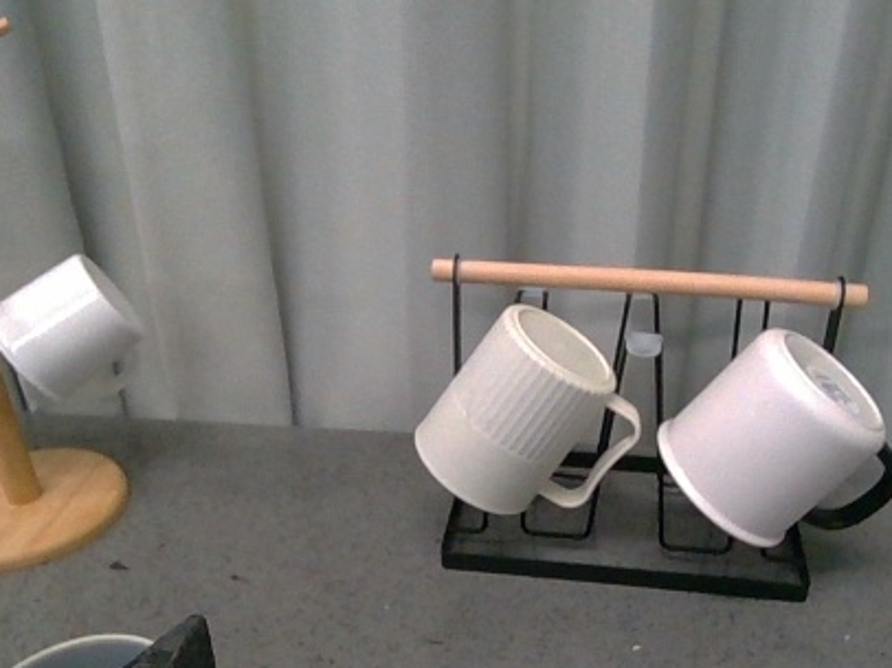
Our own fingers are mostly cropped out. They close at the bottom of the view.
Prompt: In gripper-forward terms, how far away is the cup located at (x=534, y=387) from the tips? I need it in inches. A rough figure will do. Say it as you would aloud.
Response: Thirteen inches.

